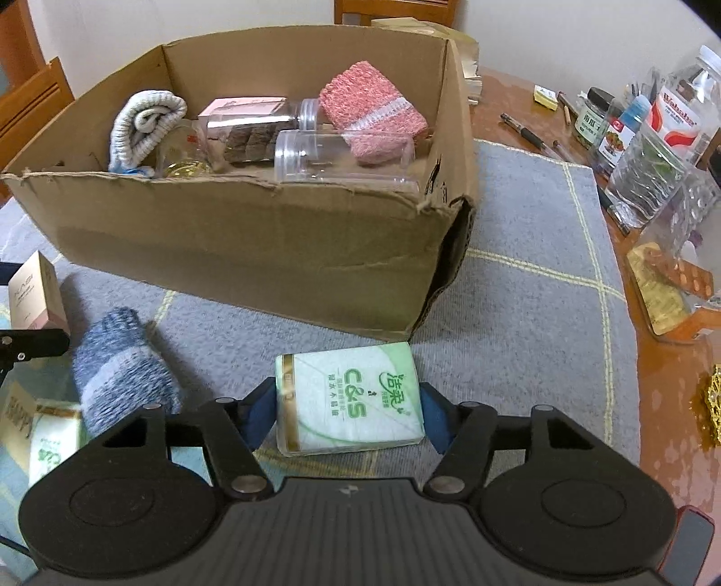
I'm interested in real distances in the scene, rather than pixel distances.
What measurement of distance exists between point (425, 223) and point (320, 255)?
1.59 inches

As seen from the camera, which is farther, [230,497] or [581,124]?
[581,124]

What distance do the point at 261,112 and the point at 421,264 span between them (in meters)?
0.237

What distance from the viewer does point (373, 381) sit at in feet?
0.436

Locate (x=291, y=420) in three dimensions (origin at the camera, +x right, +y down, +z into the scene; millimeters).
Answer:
(-23, 44, 126)

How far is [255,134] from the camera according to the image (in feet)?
0.764

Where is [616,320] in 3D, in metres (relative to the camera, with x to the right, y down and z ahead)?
(0.195, 0.008, 0.189)

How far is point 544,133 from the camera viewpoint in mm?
325

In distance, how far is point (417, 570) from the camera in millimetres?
36

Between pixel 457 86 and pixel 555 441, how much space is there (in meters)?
0.160

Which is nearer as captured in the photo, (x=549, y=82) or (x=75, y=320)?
(x=75, y=320)

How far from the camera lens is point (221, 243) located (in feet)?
0.409

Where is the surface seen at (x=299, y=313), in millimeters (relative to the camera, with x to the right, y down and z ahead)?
(-26, 2, 174)

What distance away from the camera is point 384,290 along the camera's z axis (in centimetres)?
13.3

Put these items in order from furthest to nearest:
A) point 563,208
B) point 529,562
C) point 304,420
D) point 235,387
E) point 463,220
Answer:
point 563,208 > point 235,387 > point 304,420 > point 463,220 > point 529,562

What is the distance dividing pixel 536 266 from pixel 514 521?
0.210 m

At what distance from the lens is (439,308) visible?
0.637ft

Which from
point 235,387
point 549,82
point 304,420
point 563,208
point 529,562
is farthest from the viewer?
point 549,82

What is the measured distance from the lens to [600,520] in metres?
0.037

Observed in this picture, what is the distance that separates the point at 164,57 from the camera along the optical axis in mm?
236

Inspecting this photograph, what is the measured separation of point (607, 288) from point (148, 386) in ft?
0.992

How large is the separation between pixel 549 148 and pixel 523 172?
77 mm

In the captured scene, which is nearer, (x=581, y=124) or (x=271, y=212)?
(x=271, y=212)
